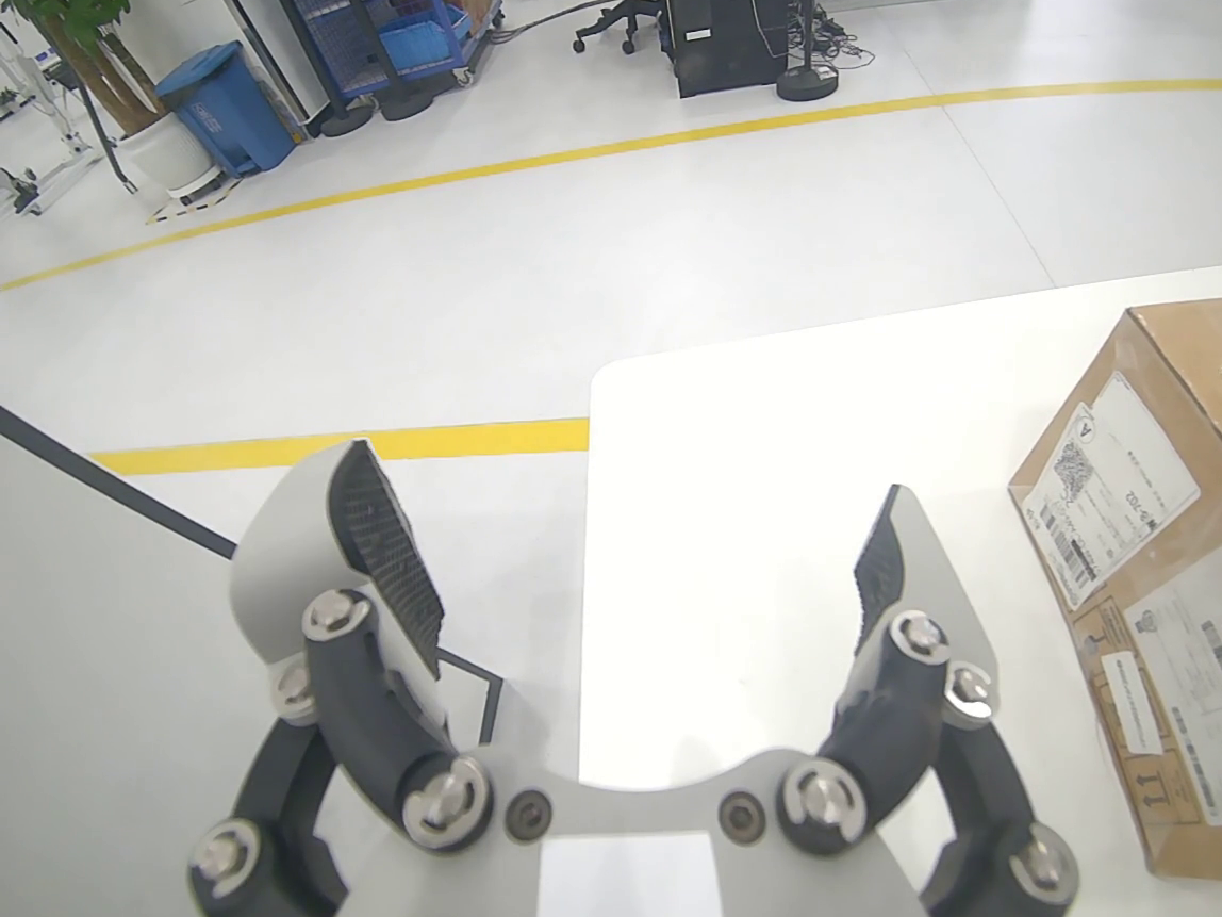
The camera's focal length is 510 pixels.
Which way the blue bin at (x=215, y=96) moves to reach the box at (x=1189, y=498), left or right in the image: right.
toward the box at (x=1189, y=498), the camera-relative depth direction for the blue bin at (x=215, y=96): closer
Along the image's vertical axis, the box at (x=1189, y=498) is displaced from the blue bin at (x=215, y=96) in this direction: down.
